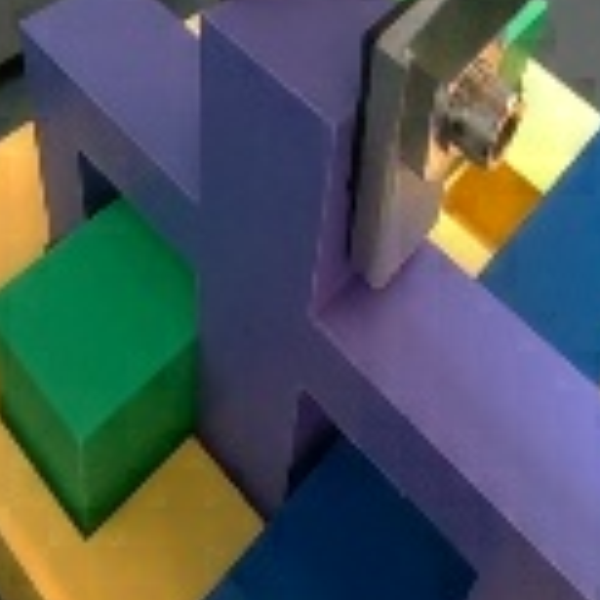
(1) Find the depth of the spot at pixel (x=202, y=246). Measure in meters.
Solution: 0.157
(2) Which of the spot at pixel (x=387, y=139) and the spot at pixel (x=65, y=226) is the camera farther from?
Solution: spot at pixel (x=65, y=226)
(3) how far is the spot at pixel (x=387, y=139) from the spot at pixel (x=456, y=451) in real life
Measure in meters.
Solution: 0.043
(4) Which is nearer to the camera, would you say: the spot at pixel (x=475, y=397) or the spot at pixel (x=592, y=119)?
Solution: spot at pixel (x=475, y=397)
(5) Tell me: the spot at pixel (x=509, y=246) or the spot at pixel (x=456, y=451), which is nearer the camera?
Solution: spot at pixel (x=456, y=451)
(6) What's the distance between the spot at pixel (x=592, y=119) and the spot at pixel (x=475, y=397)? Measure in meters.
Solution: 0.178
